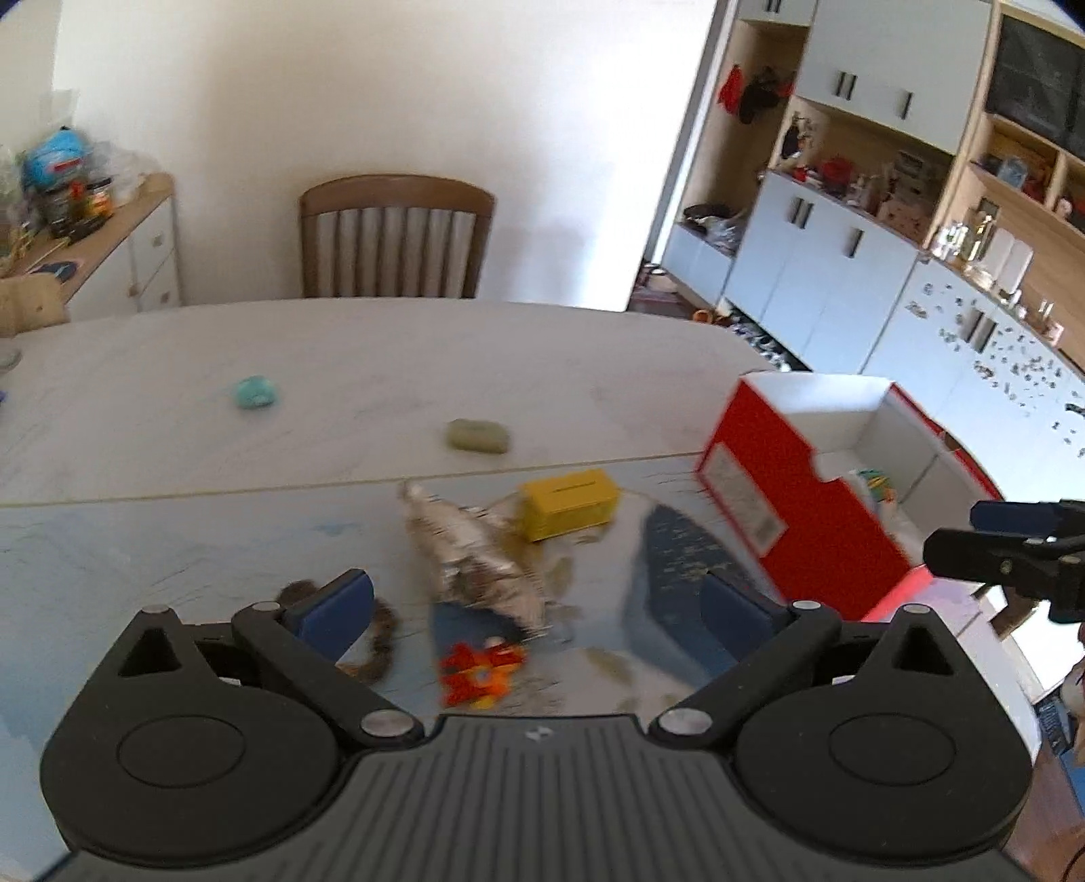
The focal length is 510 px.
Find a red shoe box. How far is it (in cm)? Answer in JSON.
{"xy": [800, 516], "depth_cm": 33.9}
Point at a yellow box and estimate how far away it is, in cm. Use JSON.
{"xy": [569, 505], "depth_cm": 34.3}
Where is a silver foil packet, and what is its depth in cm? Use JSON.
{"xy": [475, 555], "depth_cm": 27.9}
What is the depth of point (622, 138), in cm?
114.4
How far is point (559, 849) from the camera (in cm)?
3.9
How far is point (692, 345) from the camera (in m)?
0.664
